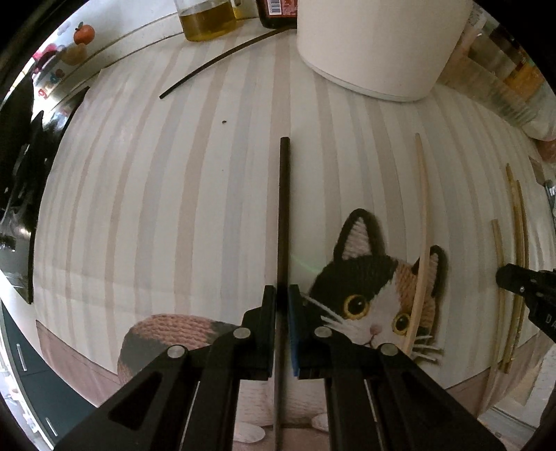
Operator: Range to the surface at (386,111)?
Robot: Approximately 15.3 cm
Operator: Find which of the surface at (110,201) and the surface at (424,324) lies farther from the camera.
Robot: The surface at (110,201)
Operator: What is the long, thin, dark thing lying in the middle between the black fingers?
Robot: It looks like a dark chopstick.
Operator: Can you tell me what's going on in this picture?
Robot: A black gripper is over a striped mat with a cat picture on it, with dark and light wooden sticks lying about and a white container at the back.
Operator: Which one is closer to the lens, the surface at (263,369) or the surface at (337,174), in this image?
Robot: The surface at (263,369)
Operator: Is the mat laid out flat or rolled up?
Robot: Laid out flat
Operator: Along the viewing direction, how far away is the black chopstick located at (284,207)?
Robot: Approximately 14.1 cm
